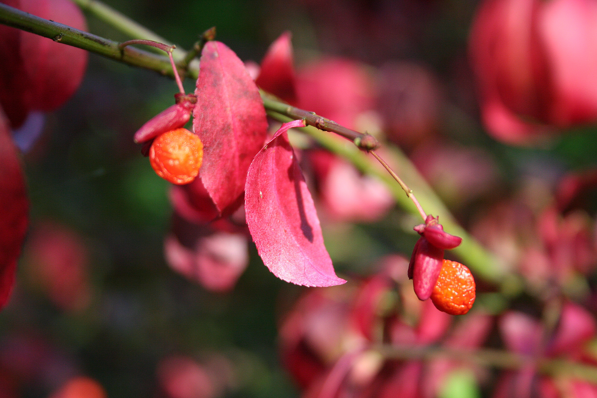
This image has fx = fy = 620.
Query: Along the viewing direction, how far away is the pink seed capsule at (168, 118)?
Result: Roughly 7.5 cm
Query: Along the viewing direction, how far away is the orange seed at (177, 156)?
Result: Roughly 7.5 cm
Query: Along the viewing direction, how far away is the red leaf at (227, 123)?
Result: Roughly 8.2 cm
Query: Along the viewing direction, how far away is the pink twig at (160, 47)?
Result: Roughly 7.7 cm
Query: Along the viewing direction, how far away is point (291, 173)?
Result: Roughly 8.5 cm
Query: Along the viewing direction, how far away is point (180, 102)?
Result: Roughly 7.8 cm
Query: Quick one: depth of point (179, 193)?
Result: Roughly 11.1 cm
